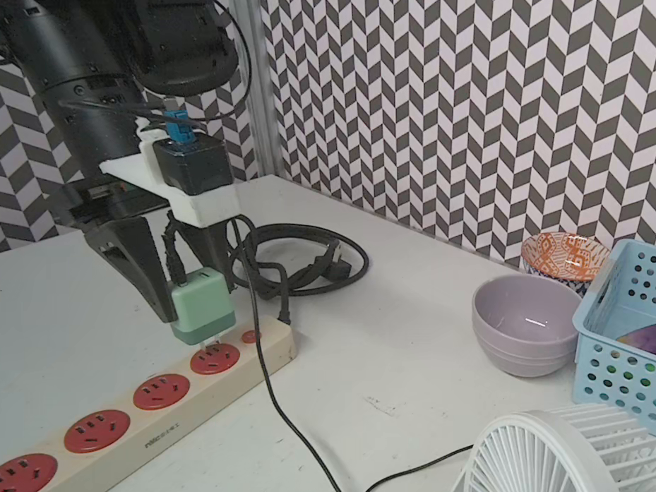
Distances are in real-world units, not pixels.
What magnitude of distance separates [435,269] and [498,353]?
0.214 metres

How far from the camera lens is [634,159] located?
46.3 cm

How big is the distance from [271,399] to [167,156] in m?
0.194

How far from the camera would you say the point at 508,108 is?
56.4 centimetres

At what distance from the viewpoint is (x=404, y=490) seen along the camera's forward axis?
33.8 centimetres

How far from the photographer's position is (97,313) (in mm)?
567

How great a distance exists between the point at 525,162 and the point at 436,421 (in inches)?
13.33

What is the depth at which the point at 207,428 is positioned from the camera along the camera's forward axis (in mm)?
416

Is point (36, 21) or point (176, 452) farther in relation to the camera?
point (176, 452)

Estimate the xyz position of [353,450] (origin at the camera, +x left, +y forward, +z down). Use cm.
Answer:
(-2.1, 37.7, 15.2)

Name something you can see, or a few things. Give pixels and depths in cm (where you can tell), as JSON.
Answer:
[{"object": "thin black cord", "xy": [309, 445]}, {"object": "cream power strip", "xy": [164, 438], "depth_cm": 40.3}, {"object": "green plug", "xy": [204, 310]}]

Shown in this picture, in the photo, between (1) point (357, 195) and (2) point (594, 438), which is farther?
(1) point (357, 195)

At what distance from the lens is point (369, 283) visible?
1.932 feet

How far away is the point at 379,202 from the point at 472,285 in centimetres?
26.6

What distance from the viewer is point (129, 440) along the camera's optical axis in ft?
1.272

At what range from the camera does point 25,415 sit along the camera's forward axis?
44.8cm

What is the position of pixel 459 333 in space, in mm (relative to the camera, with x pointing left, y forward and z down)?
(-141, 491, 88)

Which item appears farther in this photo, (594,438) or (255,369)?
(255,369)
